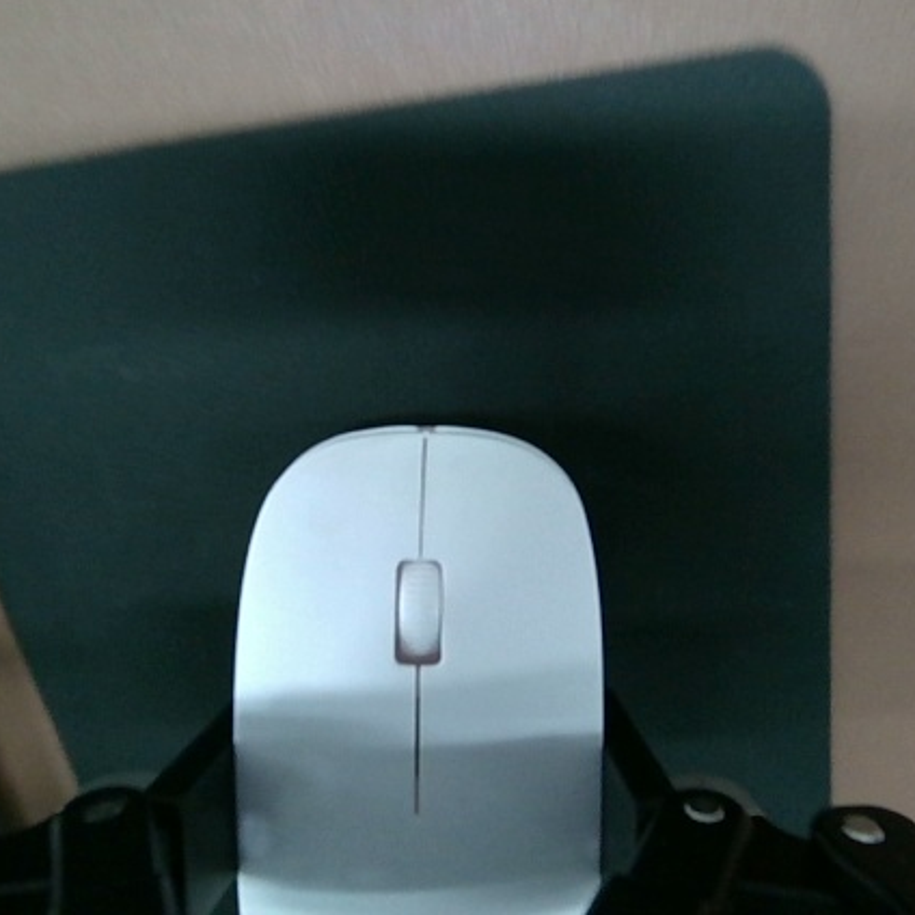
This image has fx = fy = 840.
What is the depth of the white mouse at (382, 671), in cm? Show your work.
Real size: about 5.8 cm
Endpoints: (236, 671), (601, 671)
Size in pixels = 601 - 236 = 365 px
Depth = focal length * real size / size in pixels = 840 * 5.8 / 365 = 13.3 cm
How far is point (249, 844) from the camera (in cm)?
12.8
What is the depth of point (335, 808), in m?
0.129
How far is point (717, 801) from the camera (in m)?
0.112
